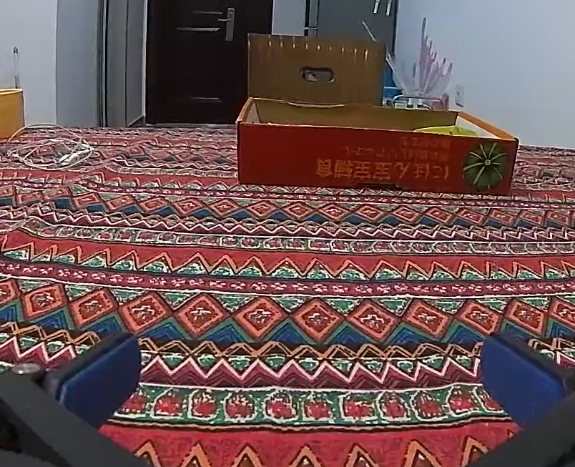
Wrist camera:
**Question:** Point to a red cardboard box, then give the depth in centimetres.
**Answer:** column 374, row 162, 59 cm

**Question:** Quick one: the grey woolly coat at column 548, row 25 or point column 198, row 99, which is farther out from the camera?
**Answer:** I can't tell, because I don't see any grey woolly coat.

